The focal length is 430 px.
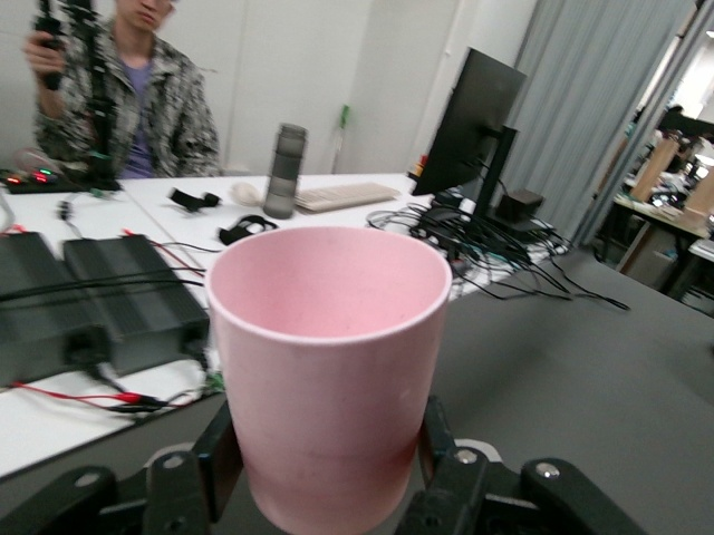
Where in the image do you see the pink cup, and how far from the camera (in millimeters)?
[328, 356], 90 millimeters

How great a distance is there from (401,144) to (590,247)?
1.347m

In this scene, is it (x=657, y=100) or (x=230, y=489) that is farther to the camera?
(x=657, y=100)

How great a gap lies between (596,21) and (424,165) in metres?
1.933

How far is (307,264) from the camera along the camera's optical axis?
0.151 metres

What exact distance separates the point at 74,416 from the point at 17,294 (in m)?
0.158

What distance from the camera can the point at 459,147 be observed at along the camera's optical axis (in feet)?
3.340

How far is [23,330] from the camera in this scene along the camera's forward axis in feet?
1.491

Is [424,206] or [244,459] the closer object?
[244,459]

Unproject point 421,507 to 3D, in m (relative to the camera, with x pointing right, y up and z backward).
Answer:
(0.012, -0.048, -0.087)

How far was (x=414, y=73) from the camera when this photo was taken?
7.748 feet

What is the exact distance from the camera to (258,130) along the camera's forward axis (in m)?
2.369

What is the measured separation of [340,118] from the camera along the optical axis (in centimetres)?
274.0

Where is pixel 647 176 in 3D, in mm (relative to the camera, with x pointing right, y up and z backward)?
(1750, 584, -2612)

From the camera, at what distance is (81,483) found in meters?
0.102

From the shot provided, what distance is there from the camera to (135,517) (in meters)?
0.101

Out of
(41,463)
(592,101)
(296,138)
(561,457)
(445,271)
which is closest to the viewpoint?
(445,271)

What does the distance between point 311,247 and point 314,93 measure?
2.583 meters
